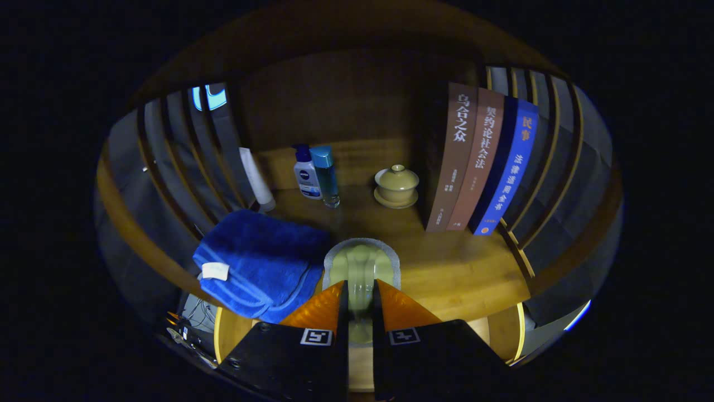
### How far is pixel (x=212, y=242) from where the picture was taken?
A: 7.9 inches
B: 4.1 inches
A: 7.9 inches

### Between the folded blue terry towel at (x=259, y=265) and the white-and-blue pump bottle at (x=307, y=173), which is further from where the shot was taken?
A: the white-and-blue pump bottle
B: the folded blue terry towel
A: the white-and-blue pump bottle

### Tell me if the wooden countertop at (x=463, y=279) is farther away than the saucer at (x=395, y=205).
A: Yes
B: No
B: No

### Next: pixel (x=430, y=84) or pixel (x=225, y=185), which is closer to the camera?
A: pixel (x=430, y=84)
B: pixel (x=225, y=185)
A: pixel (x=430, y=84)

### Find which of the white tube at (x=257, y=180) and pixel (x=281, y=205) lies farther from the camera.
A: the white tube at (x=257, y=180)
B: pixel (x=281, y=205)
B: pixel (x=281, y=205)

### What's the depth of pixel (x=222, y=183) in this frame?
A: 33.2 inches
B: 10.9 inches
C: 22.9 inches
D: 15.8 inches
B: 10.9 inches

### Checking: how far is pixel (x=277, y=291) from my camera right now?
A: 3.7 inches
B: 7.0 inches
B: 7.0 inches

